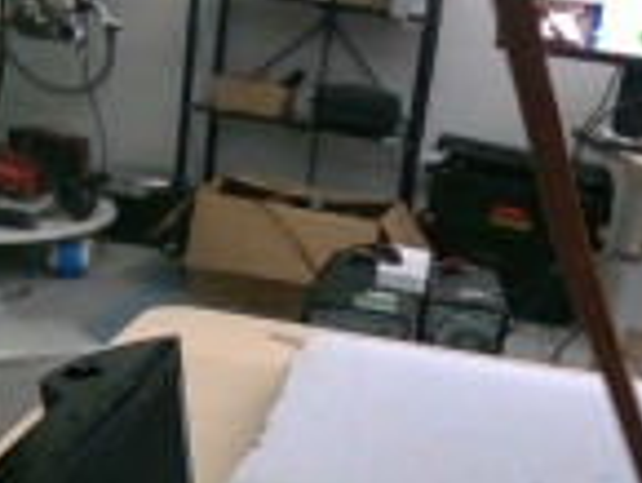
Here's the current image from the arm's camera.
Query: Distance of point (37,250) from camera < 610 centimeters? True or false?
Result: True.
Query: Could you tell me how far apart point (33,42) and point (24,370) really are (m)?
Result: 1.578 meters.
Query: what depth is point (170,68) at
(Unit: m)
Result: 3.441 meters.
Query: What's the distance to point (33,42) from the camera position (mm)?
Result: 3386 millimeters.
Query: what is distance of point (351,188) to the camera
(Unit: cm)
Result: 341.0 centimeters.
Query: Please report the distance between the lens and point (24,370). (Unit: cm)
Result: 213.4 centimeters.
